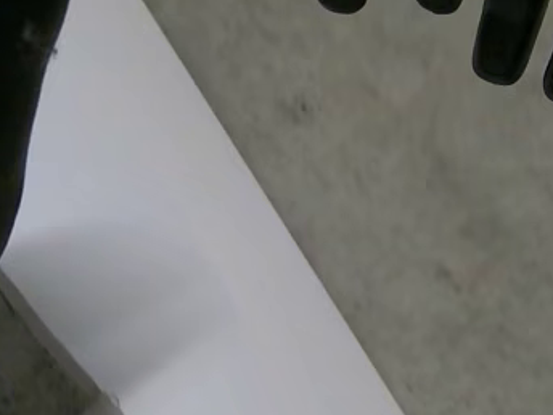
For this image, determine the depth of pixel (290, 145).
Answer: 0.607 meters
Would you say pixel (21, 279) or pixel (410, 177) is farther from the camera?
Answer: Pixel (410, 177)
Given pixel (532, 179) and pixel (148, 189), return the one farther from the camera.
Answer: Pixel (532, 179)
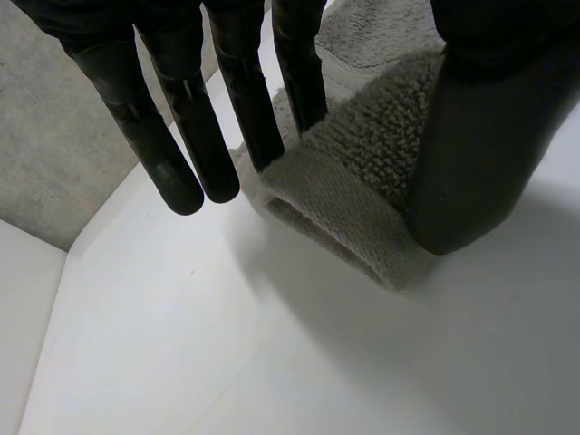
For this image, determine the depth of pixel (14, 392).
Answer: 0.329 meters
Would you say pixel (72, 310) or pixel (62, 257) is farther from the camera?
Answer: Pixel (62, 257)
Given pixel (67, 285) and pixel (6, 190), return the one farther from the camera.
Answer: Pixel (6, 190)
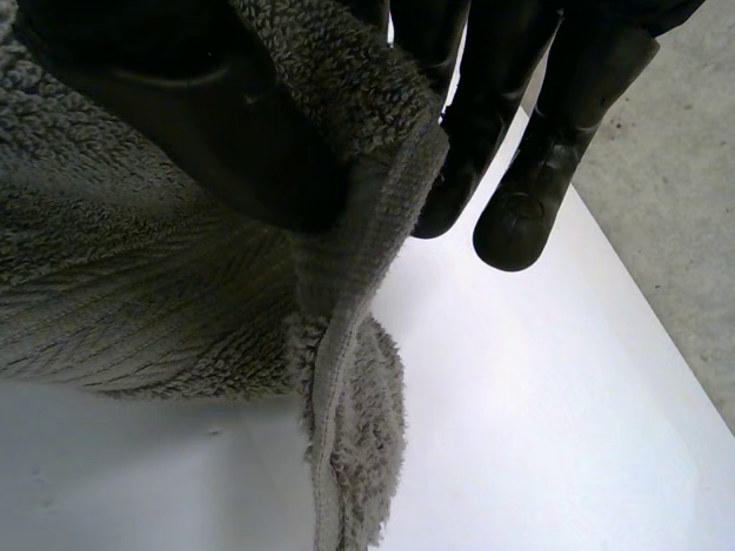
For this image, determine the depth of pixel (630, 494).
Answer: 0.298 meters
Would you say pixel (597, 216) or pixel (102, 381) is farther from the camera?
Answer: Pixel (597, 216)
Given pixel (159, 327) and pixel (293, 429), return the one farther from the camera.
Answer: Pixel (293, 429)
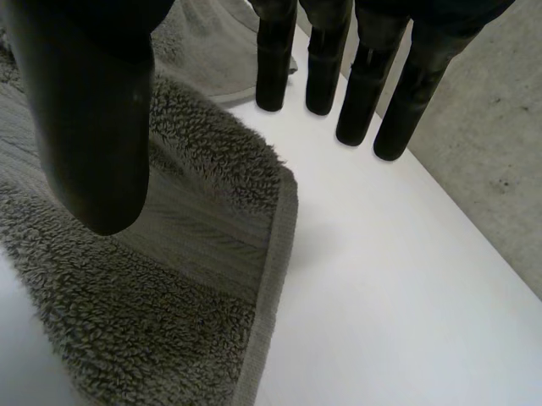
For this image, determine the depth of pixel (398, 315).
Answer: 0.254 meters
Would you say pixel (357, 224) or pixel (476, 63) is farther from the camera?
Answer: Pixel (476, 63)
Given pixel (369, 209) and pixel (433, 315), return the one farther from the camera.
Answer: Pixel (369, 209)
